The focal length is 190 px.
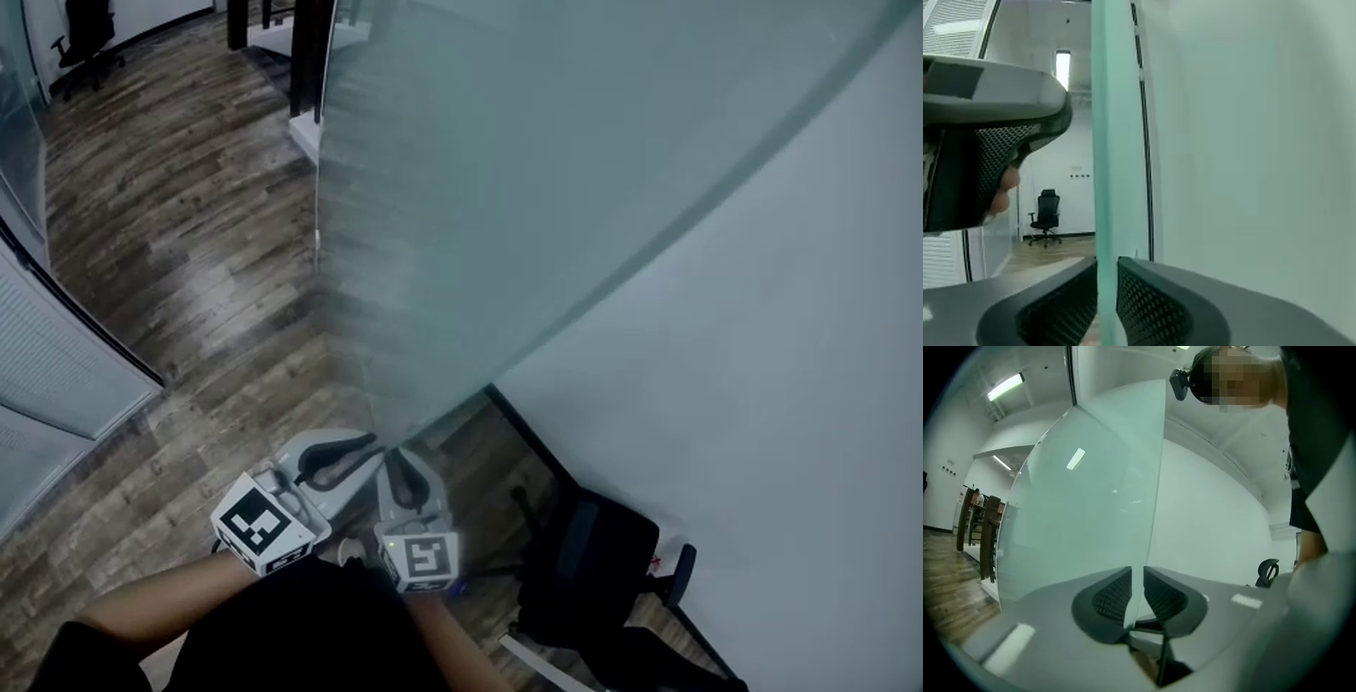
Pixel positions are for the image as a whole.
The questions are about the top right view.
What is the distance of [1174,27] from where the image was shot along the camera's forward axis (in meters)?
0.988

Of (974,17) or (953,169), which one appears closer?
(953,169)

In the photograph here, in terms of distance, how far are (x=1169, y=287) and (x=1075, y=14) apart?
281.6 cm

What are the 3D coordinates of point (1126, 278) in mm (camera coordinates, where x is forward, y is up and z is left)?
(100, -59, 6)

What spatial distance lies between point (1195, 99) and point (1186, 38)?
361 mm

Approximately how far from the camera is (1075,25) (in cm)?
206.4

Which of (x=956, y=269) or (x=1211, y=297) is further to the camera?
(x=956, y=269)

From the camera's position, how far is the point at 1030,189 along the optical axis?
10.428 ft

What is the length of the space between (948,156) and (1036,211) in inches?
143.28

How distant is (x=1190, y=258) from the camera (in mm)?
879

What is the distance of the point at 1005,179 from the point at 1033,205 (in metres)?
3.619

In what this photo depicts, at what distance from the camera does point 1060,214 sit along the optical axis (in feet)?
11.115

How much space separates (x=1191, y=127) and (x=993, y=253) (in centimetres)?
228.2

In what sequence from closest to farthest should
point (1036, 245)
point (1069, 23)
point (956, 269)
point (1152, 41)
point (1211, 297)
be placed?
point (1211, 297) < point (956, 269) < point (1152, 41) < point (1069, 23) < point (1036, 245)

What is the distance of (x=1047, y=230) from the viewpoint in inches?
122.95

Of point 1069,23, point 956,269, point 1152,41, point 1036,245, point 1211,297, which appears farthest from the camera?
point 1036,245

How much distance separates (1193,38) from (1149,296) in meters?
1.120

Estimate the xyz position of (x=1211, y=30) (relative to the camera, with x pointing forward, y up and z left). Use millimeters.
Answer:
(757, 650, -349)

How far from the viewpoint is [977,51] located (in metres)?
0.614

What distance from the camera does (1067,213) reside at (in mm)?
3437

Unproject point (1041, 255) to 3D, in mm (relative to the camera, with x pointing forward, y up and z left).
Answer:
(2439, -1203, 1379)

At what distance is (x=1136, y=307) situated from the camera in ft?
0.305

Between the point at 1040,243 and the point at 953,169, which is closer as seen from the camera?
the point at 953,169
